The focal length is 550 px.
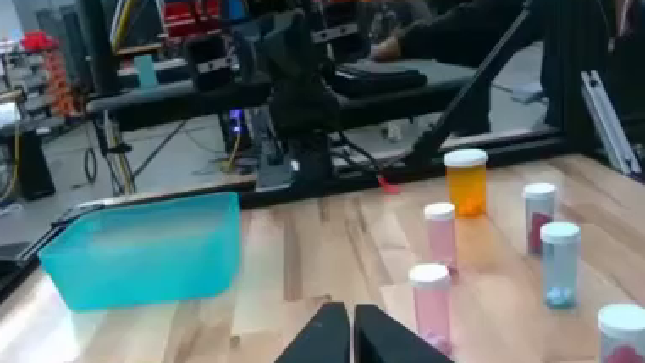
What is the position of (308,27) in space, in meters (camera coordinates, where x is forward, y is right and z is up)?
(0.675, -0.017, 0.182)

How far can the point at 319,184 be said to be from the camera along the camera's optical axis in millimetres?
707

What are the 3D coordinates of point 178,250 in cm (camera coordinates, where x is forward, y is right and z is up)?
(48.9, -13.1, -6.2)

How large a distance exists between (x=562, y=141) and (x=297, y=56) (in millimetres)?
359

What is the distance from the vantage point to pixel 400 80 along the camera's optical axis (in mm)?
735

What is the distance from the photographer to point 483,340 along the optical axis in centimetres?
38.3

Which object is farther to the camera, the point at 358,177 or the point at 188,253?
the point at 358,177

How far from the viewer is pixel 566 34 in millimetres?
713

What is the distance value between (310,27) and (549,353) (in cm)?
46.2

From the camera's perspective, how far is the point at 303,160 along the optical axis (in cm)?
72.5

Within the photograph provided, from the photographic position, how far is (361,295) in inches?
17.95

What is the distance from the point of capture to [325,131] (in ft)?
2.415

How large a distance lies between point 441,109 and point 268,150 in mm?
243

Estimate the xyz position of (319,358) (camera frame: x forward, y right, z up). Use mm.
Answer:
(77, -1, -26)

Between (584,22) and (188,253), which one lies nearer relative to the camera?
(188,253)

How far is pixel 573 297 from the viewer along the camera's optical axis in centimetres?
41.0

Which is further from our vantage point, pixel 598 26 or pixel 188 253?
pixel 598 26

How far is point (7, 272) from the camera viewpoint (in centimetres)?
60.8

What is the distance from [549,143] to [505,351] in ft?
1.371

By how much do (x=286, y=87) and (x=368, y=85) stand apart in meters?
0.113

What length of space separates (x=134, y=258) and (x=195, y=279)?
0.058 meters
